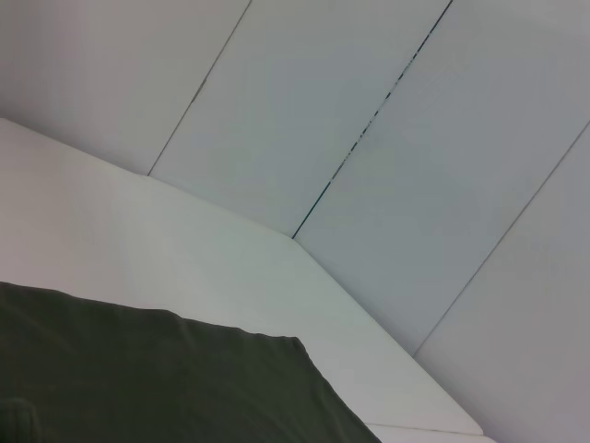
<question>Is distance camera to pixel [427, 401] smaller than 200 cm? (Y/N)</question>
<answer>Y</answer>
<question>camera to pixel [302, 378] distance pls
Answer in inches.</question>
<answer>I'd estimate 24.8 in.</answer>
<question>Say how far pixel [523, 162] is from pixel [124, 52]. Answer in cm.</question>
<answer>About 69.3 cm.</answer>
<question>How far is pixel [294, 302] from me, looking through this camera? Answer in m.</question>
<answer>Looks like 0.869 m.</answer>
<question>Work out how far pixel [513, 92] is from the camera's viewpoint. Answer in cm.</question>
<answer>It's about 103.6 cm away.</answer>
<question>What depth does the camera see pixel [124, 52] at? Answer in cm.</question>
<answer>About 87.6 cm from the camera.</answer>
